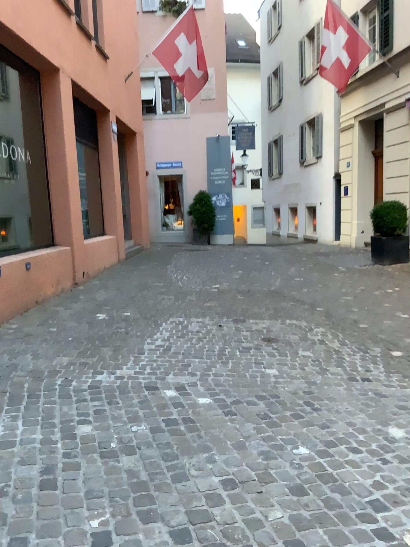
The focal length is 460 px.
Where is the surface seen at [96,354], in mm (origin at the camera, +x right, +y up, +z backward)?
(-919, -742, -3873)

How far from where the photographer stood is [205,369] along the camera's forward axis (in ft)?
12.1

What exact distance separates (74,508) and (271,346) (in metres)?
2.73

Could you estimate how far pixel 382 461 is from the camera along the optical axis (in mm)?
2422

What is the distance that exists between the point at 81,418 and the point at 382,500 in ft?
5.49

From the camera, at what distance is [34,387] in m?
3.14

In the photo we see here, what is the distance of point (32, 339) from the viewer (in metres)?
4.21

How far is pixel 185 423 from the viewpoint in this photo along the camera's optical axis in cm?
275

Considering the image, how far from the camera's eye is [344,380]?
358 centimetres

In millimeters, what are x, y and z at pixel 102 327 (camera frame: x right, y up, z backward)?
(-1054, -616, -4723)

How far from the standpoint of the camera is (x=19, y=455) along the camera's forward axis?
89.4 inches

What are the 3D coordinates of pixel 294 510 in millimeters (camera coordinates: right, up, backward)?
(395, -1060, -1985)

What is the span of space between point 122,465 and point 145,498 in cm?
28

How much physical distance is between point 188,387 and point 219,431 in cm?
69

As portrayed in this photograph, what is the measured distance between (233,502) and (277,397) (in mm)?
1250

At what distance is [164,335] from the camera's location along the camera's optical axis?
179 inches

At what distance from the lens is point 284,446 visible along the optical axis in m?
2.52
